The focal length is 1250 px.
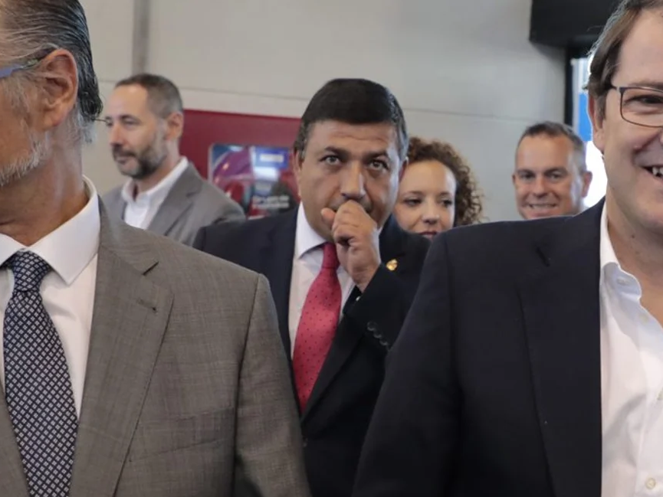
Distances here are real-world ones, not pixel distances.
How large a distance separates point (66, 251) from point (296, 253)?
1193 mm

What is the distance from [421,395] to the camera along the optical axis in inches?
70.1

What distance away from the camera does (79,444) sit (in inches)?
66.8

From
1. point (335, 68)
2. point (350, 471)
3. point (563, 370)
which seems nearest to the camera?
point (563, 370)

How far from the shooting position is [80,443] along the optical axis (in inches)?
66.8

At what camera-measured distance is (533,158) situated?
507cm

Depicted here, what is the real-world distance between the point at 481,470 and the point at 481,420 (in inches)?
3.0

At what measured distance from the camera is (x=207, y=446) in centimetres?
178

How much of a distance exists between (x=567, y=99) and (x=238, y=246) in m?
6.46

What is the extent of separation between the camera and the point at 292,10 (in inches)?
313

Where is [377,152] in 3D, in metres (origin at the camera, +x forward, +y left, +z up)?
(3.05, -0.11, 0.23)

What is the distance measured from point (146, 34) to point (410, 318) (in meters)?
5.78

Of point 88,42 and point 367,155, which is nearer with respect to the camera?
point 88,42

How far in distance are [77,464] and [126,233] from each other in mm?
396

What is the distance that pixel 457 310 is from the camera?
5.94 feet

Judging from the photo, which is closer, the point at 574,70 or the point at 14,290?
the point at 14,290

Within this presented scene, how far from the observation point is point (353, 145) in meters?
3.04

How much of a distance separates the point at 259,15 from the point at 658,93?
20.5 ft

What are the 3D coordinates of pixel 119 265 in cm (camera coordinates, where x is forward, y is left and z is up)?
(186, 30, -3)

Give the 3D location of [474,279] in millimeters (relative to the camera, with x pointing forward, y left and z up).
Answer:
(1831, -209, -45)

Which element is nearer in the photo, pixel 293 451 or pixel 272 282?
pixel 293 451

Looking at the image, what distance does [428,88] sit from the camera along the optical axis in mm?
8546

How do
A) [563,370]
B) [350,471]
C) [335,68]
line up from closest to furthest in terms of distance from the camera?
[563,370], [350,471], [335,68]
